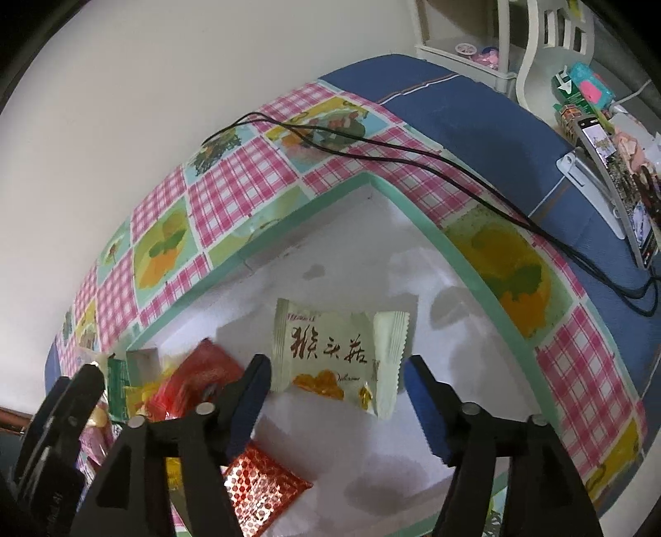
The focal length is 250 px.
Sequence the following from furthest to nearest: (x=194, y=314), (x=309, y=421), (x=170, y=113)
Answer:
(x=170, y=113), (x=194, y=314), (x=309, y=421)

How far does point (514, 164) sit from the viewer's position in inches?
7.15

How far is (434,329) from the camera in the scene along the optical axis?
0.155 metres

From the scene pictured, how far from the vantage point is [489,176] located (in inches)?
7.24

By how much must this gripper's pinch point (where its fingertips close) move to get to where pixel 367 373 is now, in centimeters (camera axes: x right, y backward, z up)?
(1.8, -1.4, -1.2)

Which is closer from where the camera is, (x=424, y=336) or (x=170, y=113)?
(x=424, y=336)

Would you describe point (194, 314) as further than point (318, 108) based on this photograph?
No

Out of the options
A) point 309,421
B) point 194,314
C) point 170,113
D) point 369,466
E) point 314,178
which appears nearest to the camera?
point 369,466

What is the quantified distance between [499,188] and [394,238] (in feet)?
0.375

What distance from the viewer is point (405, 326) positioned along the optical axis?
0.487ft

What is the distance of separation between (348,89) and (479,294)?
12.93 inches

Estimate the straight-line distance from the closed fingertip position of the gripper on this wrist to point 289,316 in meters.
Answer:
0.054

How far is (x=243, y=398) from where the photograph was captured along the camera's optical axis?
80mm

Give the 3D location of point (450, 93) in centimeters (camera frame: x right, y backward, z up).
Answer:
(15.3, -23.6, 26.3)

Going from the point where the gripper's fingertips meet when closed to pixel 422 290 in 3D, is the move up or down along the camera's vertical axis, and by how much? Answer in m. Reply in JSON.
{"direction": "up", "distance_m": 0.037}

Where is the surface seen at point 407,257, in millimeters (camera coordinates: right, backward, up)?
(51, -176, 24)

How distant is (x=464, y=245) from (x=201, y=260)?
0.792 ft

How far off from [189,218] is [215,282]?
124 millimetres

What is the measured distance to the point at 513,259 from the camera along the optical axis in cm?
15.7

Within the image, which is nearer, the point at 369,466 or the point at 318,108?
the point at 369,466

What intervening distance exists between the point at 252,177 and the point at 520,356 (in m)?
0.289

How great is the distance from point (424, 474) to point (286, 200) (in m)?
0.250

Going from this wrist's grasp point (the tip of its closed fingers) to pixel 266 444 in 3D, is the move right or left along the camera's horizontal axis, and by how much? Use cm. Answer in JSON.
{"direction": "left", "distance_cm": 5.2}

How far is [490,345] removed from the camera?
14.1 centimetres

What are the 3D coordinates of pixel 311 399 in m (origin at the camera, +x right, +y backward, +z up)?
(-0.016, -0.161, -0.074)

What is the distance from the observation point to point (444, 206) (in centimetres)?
18.5

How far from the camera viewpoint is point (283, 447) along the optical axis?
154mm
